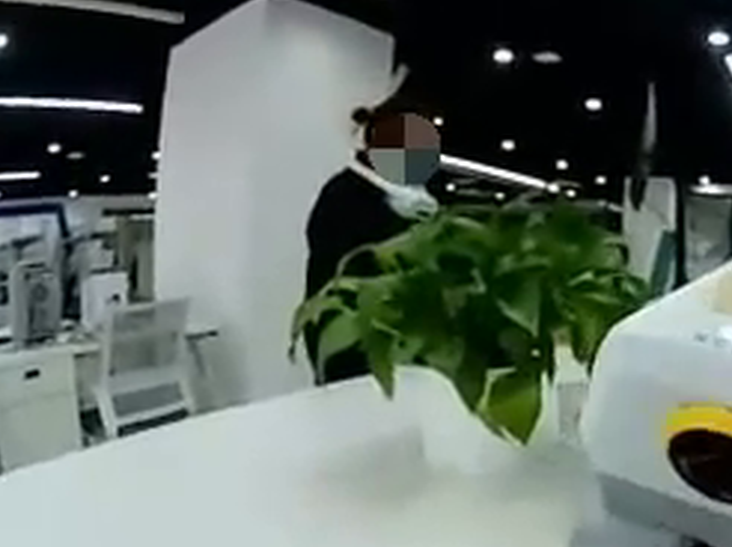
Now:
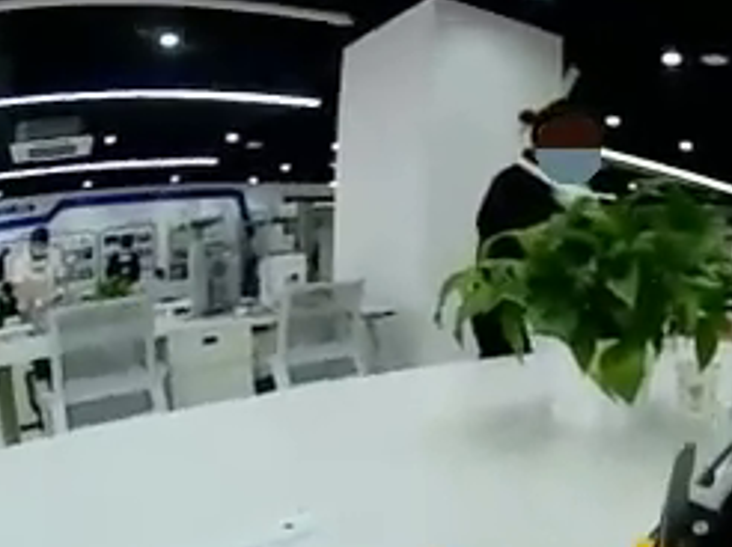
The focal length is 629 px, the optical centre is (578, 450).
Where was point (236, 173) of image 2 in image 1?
[56, 187]
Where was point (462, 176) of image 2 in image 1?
[289, 183]
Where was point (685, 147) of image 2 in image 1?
[507, 145]
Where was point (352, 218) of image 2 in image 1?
[172, 233]
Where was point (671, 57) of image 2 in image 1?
[502, 55]
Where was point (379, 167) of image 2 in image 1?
[201, 176]
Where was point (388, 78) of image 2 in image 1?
[214, 80]
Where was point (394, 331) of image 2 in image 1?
[218, 352]
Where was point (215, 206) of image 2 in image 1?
[36, 223]
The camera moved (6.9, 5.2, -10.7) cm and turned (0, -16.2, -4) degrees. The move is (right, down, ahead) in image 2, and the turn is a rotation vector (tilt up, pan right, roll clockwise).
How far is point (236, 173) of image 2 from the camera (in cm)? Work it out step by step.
Same point in image 1: (56, 187)
Lens distortion: too large to triangulate
Estimated depth ≈ 492.4 cm
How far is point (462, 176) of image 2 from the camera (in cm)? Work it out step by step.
Same point in image 1: (289, 183)
Lens distortion: too large to triangulate
Estimated depth ≈ 314.5 cm
